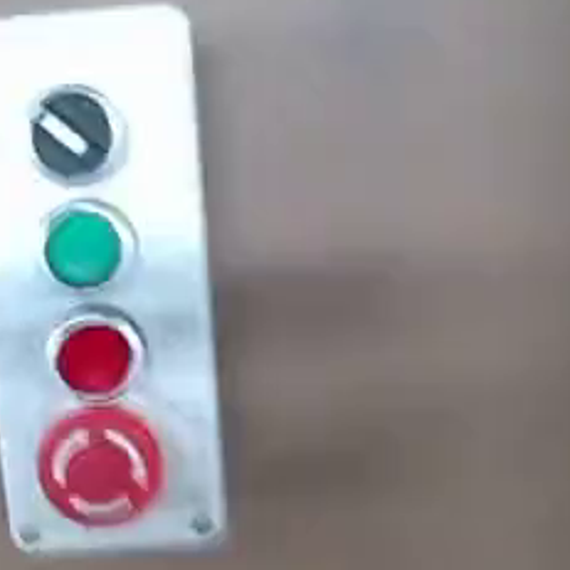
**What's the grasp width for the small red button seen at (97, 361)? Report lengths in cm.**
roughly 2.3 centimeters

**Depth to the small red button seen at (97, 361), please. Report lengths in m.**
roughly 0.290 meters

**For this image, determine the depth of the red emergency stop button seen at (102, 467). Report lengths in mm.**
roughly 290 millimeters

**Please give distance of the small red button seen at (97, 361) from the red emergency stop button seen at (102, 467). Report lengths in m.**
roughly 0.032 meters

